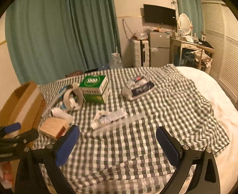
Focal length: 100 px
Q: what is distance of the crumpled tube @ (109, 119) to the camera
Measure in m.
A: The depth is 0.270 m.
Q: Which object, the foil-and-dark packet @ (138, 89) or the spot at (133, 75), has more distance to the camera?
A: The spot at (133, 75) is the farther one.
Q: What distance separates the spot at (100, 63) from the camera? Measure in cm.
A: I'd say 205.0 cm.
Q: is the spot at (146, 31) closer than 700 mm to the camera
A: no
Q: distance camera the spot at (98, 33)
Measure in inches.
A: Approximately 63.9 in.
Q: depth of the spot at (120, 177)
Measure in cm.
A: The camera is 15.3 cm from the spot at (120, 177).
